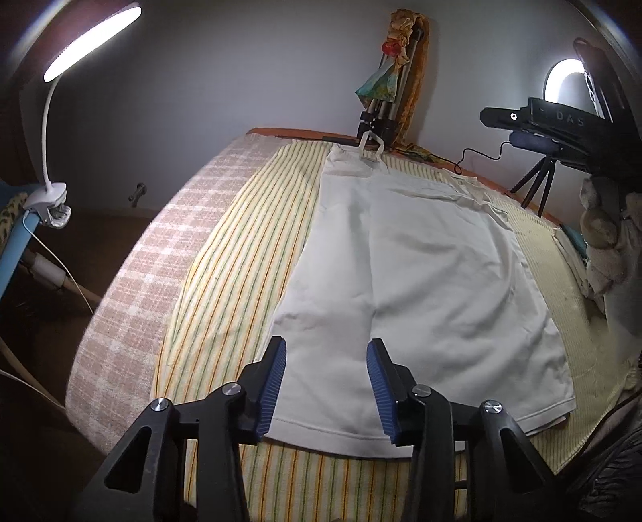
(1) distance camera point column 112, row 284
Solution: 19.5cm
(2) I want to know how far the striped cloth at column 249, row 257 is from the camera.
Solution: 23.4cm
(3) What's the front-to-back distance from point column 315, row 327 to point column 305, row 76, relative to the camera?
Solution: 21.2cm
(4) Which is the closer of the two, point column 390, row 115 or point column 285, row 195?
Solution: Point column 285, row 195
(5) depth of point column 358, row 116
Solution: 46.8cm
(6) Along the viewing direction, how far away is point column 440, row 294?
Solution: 22.9cm
